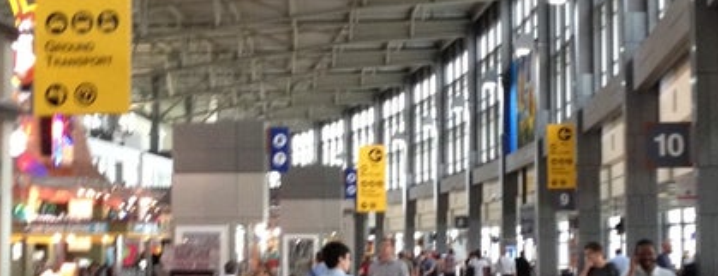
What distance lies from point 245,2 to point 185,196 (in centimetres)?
2250

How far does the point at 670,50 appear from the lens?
2542cm

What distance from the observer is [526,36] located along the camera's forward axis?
41.1 m

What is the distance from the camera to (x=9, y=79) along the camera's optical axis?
756 cm

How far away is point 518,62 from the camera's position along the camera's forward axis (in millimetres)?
49500

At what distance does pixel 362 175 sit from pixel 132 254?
57.1 ft

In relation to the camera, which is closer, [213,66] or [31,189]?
[31,189]

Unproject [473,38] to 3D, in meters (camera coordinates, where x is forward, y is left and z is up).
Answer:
(63.45, -4.83, 4.19)

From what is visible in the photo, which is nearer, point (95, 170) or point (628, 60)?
point (95, 170)

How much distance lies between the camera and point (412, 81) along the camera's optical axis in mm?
78882

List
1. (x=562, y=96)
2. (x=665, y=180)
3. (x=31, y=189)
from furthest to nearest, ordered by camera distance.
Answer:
(x=562, y=96), (x=665, y=180), (x=31, y=189)

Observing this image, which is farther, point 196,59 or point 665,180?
point 196,59

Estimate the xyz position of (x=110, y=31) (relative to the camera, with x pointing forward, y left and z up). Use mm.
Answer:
(13023, 2134, 913)

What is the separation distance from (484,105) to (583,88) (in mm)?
21669

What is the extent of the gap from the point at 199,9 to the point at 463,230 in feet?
71.2

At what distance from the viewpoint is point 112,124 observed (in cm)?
6086

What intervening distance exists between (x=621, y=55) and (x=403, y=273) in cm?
1871

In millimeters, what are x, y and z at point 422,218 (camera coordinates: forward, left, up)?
(79022, -3322, -4219)

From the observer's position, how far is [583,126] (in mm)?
39240

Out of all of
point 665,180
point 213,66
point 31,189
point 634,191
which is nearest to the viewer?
point 31,189

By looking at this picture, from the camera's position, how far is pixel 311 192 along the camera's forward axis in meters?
42.4

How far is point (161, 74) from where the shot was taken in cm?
6005

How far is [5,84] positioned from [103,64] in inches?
229
